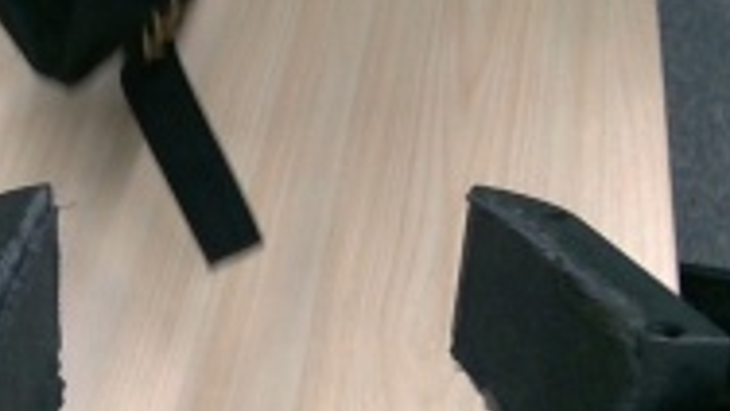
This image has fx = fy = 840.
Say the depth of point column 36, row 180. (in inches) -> 10.8 inches
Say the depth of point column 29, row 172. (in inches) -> 10.9 inches
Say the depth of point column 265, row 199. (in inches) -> 11.1 inches
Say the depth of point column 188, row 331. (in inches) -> 9.9 inches
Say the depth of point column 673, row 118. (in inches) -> 50.0 inches
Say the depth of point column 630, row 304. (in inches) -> 3.2 inches
